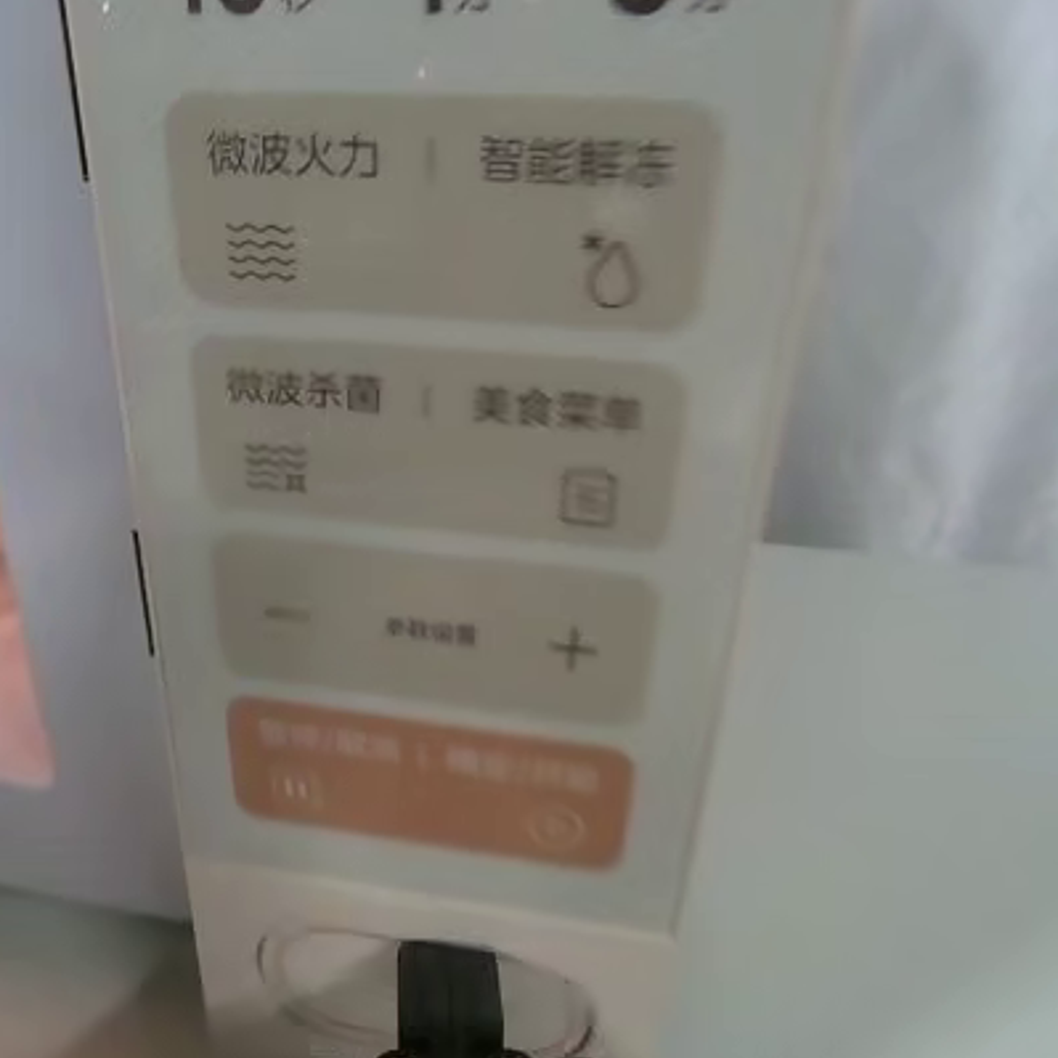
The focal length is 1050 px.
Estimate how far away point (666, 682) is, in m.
0.135
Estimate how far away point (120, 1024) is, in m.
0.219
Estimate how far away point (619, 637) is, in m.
0.133
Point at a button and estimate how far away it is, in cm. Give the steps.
Pixel: (550, 643)
Endpoints: (217, 607), (650, 653)
Span in the image = sqrt((650 - 217)^2 + (653 - 607)^2) = 435 px
Real span ≈ 5.8 cm
Distance = focal length * real span / span in the image = 1050 * 5.8 / 435 = 14.0 cm
